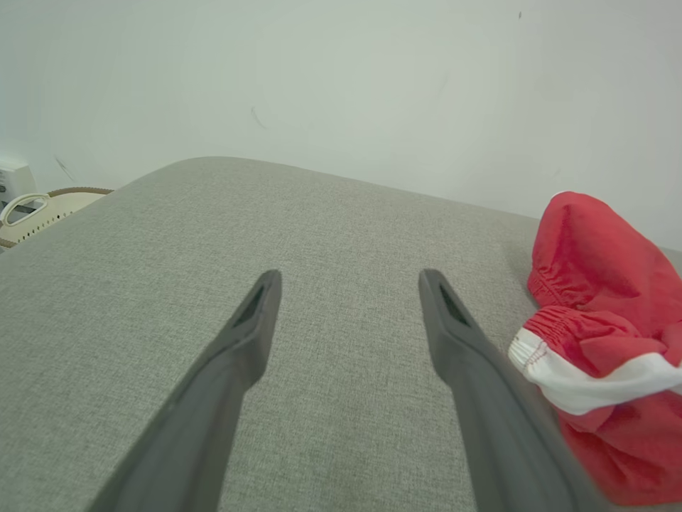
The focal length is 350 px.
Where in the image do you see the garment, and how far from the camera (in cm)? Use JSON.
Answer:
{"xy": [629, 341], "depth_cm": 14.7}

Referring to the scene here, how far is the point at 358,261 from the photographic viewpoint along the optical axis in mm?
281

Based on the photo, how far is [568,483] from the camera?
0.170 feet

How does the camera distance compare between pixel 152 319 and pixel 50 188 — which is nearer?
pixel 152 319

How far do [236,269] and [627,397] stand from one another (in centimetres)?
23.5

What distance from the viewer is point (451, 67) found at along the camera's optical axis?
49.3cm

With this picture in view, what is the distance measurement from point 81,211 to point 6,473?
24.6 cm

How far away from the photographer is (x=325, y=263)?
0.901 feet

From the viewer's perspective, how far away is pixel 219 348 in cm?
7.8

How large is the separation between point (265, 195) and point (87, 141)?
1.723ft

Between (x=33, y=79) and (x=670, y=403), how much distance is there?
3.056 feet

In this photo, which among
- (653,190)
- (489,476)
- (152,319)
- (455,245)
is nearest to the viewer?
(489,476)

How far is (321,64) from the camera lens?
51.9 centimetres

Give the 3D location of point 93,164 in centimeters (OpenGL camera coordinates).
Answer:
(-49.1, 18.1, -66.9)

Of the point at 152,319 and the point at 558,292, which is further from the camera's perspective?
the point at 558,292

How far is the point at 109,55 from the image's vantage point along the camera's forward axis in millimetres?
562

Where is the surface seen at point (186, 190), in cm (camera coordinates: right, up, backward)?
(-16.2, 6.8, -36.0)

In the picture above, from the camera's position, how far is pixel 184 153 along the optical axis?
629 mm
